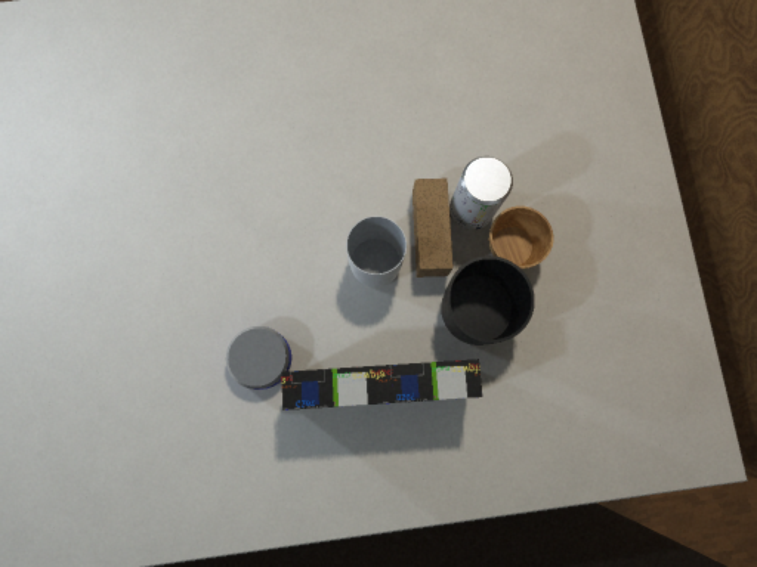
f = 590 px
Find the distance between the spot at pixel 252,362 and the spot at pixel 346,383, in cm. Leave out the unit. 15
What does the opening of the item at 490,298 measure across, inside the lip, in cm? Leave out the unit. 10
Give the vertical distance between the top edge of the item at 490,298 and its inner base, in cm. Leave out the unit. 9
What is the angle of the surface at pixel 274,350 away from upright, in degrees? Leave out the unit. 90
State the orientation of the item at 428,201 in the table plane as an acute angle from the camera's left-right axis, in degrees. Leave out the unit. 88
